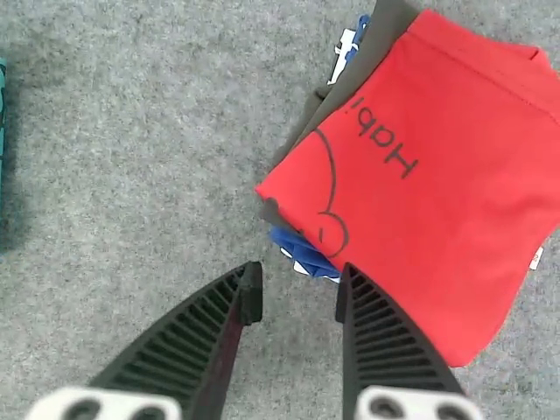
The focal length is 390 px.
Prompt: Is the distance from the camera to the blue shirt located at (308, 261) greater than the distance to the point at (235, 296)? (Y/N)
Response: Y

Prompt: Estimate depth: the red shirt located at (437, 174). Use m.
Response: Maybe 0.229 metres.

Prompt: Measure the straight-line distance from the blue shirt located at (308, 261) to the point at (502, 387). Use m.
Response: approx 0.204 metres

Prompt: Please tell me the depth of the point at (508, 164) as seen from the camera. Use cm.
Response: Estimated at 22.7 centimetres.

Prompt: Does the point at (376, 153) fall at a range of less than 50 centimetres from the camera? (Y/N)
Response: Y

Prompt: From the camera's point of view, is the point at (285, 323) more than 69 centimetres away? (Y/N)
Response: N

